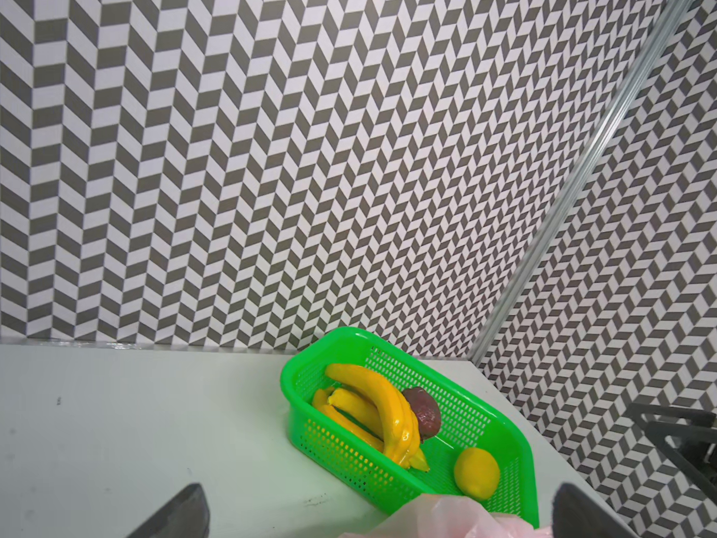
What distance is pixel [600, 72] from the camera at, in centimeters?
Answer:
74 cm
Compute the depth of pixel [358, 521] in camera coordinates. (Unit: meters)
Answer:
0.41 m
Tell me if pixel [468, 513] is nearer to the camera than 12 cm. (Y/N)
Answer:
N
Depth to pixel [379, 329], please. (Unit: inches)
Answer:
31 in
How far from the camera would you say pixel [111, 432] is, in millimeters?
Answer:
404 mm
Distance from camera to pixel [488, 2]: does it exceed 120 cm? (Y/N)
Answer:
N
